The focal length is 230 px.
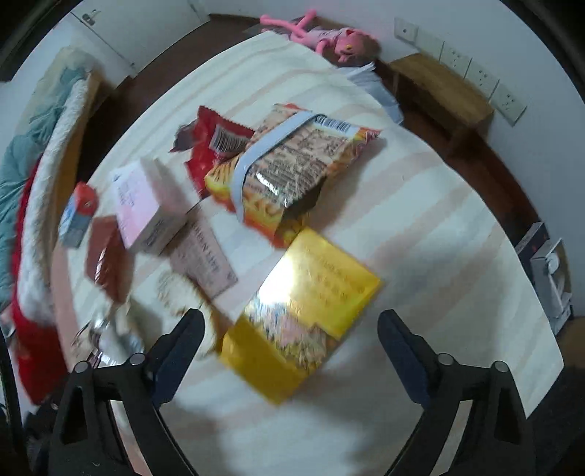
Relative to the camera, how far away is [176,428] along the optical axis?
0.143 metres

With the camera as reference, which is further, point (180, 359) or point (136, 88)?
point (136, 88)

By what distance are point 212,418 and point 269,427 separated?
5.1 cm

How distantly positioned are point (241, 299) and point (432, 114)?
707 millimetres

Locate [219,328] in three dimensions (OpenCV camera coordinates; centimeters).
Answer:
(-4.8, 5.4, 14.1)

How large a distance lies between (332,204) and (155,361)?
0.131 meters

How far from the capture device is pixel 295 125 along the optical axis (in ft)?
0.413

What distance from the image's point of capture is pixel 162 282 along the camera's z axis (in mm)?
161

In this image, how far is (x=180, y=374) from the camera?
7.4 cm

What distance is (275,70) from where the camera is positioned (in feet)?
0.609

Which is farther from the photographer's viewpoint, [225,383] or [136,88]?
[136,88]

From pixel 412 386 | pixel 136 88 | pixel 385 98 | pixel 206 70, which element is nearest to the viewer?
pixel 412 386

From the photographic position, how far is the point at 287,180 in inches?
4.46

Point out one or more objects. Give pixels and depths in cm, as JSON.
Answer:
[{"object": "striped bed cover", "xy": [421, 227], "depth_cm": 12.8}, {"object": "shiny yellow snack bag", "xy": [304, 311], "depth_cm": 12.6}]

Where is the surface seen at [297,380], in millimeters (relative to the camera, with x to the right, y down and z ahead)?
(4, 79, 120)

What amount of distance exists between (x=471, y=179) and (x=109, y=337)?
0.870 m

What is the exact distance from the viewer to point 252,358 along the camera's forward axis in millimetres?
127

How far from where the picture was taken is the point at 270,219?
0.120 m
